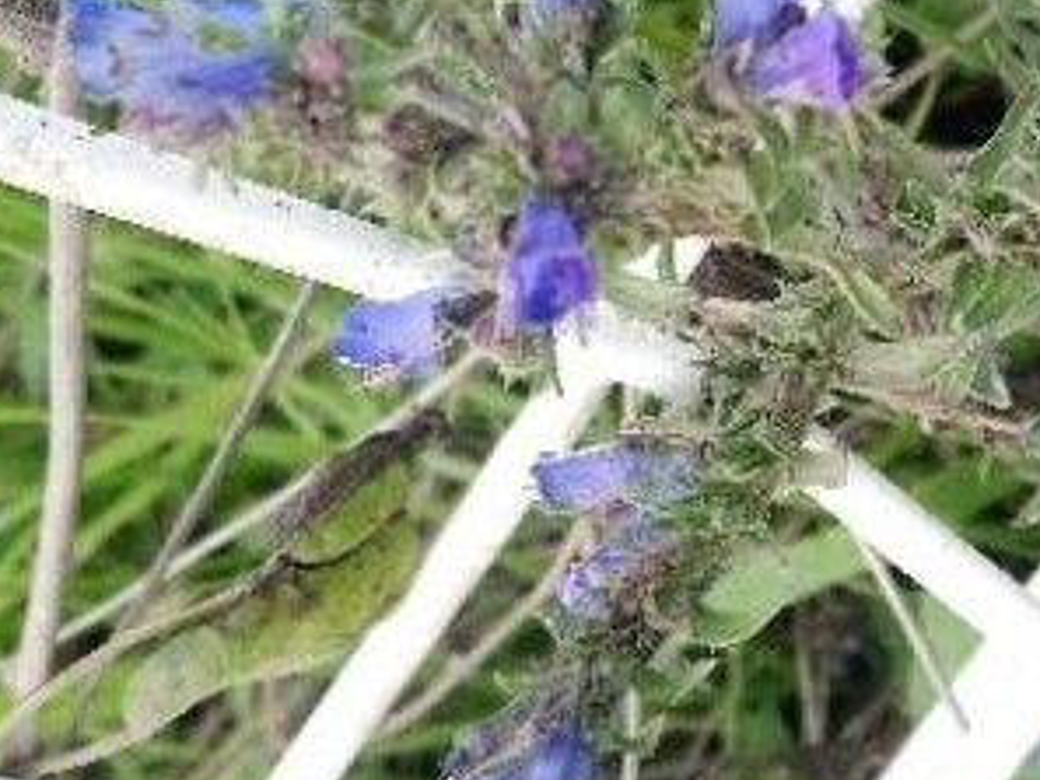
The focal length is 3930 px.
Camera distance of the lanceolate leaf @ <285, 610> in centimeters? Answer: The camera is 46.5 cm from the lanceolate leaf @ <285, 610>.
